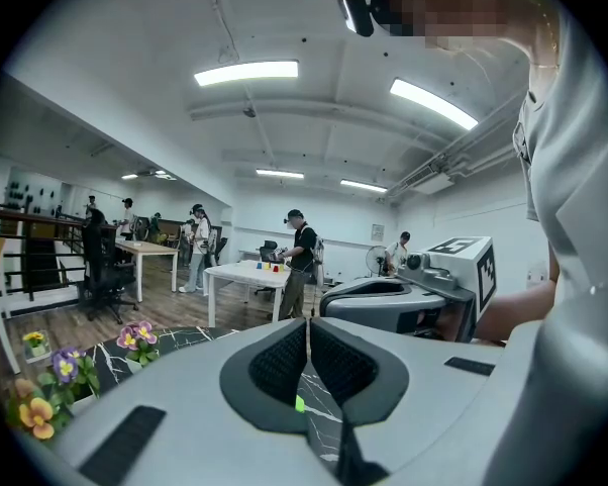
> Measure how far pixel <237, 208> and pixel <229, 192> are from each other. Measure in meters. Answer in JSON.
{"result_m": 0.565}
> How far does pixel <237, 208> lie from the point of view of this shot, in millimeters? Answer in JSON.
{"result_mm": 4609}
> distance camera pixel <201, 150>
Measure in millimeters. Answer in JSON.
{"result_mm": 2694}
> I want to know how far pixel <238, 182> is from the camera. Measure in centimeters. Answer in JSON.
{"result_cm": 462.8}
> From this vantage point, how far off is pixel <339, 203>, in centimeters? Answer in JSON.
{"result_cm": 467.9}
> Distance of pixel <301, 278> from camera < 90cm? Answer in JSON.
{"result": false}
